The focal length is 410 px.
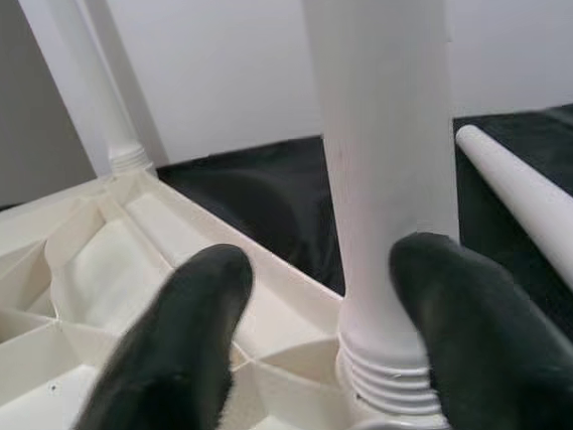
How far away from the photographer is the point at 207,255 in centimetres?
9.0

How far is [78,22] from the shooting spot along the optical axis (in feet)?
1.575

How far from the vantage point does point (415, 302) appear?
3.38 inches

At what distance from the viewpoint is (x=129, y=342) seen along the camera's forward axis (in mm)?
68

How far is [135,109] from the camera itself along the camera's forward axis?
1.965 ft

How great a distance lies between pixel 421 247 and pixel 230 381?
50 millimetres

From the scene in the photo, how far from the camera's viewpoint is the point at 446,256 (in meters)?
0.083

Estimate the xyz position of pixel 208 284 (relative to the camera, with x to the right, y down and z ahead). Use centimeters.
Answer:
(-1.5, 1.3, 7.8)

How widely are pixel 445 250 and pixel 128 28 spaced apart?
1.963ft

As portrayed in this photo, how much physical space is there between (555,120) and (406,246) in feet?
1.578

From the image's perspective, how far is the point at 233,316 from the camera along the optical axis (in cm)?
7.8

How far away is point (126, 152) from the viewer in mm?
569

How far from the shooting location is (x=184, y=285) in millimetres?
79

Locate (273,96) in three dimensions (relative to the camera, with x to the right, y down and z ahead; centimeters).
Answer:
(-1.8, -16.0, 55.1)

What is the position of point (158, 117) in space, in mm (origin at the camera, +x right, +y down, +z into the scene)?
(-186, -142, 594)
